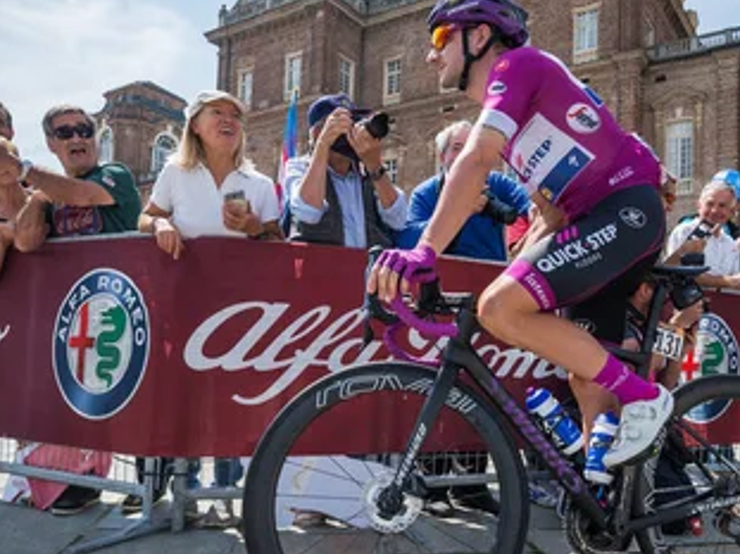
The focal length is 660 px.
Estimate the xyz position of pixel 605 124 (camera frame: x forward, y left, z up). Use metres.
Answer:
(2.23, -0.81, 0.52)

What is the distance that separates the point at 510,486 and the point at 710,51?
1138 inches

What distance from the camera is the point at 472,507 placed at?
389 cm

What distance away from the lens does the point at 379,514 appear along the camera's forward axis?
82.0 inches

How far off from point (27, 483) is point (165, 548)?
55.4 inches

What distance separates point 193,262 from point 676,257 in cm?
274

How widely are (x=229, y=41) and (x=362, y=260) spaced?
40.5m

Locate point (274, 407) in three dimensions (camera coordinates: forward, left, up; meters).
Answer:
(3.49, 0.47, -0.68)

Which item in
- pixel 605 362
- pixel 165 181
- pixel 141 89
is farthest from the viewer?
pixel 141 89

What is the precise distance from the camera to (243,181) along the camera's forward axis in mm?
4055

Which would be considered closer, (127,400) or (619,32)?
(127,400)

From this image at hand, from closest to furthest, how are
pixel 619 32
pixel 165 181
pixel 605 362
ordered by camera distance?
pixel 605 362 → pixel 165 181 → pixel 619 32

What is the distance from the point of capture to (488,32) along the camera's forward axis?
2440mm

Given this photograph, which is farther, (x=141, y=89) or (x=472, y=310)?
(x=141, y=89)

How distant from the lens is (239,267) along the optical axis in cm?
355

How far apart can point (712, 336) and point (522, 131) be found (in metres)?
3.11

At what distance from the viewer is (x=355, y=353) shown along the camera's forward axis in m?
3.64

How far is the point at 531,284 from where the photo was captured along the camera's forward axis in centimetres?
208

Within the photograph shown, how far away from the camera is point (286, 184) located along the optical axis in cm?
433

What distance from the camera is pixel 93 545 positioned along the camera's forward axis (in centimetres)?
312

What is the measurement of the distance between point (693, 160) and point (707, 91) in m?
2.81

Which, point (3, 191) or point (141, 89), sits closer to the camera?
point (3, 191)

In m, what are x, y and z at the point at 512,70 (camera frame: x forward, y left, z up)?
(2.17, -0.47, 0.67)
